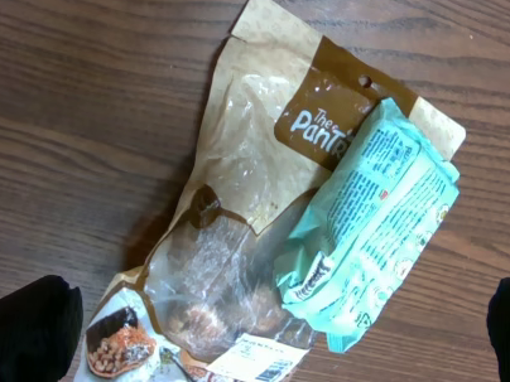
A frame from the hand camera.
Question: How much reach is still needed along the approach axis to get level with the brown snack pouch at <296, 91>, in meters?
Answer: 0.136 m

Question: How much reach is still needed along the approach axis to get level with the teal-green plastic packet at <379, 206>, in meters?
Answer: 0.110 m

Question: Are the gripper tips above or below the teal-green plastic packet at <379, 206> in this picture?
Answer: Below

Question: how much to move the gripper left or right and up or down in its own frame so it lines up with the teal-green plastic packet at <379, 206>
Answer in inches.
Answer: Right 2.2 in / down 1.8 in

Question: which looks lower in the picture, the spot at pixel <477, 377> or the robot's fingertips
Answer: The spot at pixel <477, 377>

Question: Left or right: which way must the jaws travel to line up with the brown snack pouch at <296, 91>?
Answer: Right

